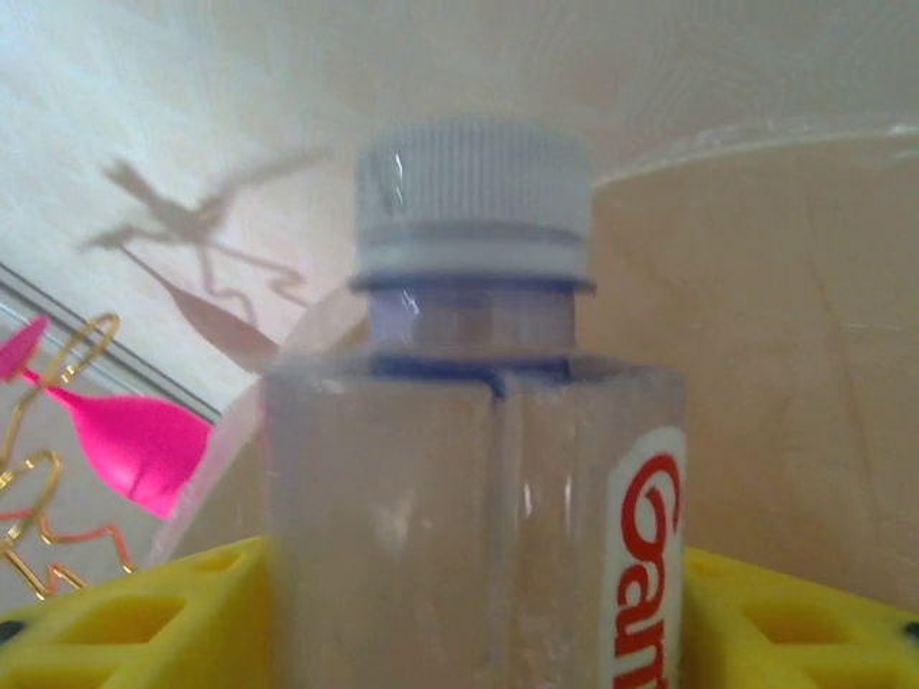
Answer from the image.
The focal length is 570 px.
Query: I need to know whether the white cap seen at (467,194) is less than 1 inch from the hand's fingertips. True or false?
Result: false
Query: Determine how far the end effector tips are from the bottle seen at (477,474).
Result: Around 0.037 meters, I'd say.
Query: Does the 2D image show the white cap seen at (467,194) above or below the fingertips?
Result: In the 2D image, the white cap seen at (467,194) is above the fingertips.
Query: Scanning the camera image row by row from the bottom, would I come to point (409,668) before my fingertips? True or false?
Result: True.
